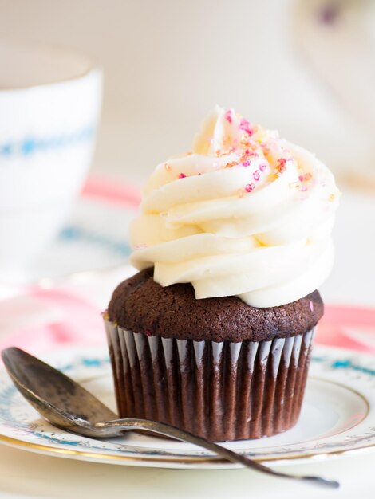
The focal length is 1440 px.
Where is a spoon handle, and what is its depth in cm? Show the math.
Pixel: (210, 447)
Edge pixels: (97, 423), (337, 488)
Span in pixels = √((337 - 97)² + (488 - 423)²) = 249 px
True span ≈ 6.7 cm
Depth = focal length × true span / span in pixels = 1440 × 6.7 / 249 = 38.7 cm
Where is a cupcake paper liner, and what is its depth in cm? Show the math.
Pixel: (211, 383)
Edge pixels: (114, 373), (304, 390)
Span in pixels = √((304 - 114)² + (390 - 373)²) = 191 px
True span ≈ 5.7 cm
Depth = focal length × true span / span in pixels = 1440 × 5.7 / 191 = 43.0 cm
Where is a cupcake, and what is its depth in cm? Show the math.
Pixel: (224, 284)
Edge pixels: (193, 432), (258, 126)
Span in pixels = √((258 - 193)² + (432 - 126)²) = 313 px
True span ≈ 9.3 cm
Depth = focal length × true span / span in pixels = 1440 × 9.3 / 313 = 42.8 cm
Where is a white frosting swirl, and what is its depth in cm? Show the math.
Pixel: (238, 215)
Edge pixels: (136, 218), (332, 220)
Span in pixels = √((332 - 136)² + (220 - 218)²) = 196 px
True span ≈ 5.8 cm
Depth = focal length × true span / span in pixels = 1440 × 5.8 / 196 = 42.6 cm
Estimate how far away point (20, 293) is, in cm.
54.3
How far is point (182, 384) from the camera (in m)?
0.428
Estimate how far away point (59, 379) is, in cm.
44.3
